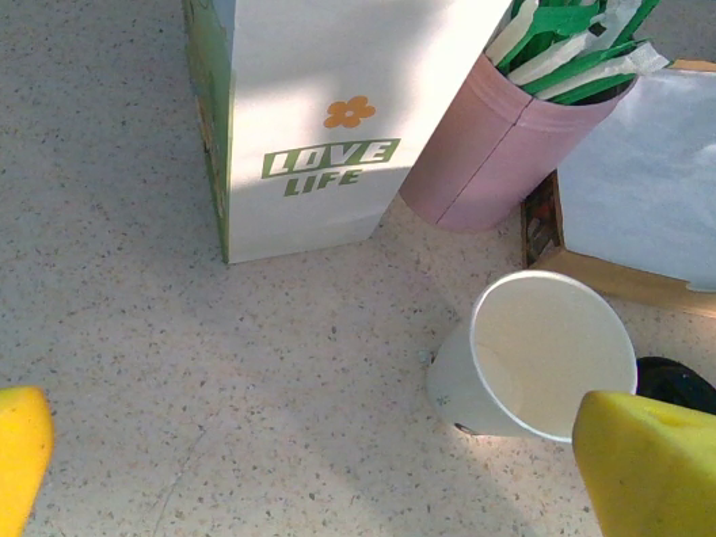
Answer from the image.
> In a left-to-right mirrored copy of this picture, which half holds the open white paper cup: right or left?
Left.
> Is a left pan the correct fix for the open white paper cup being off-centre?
No.
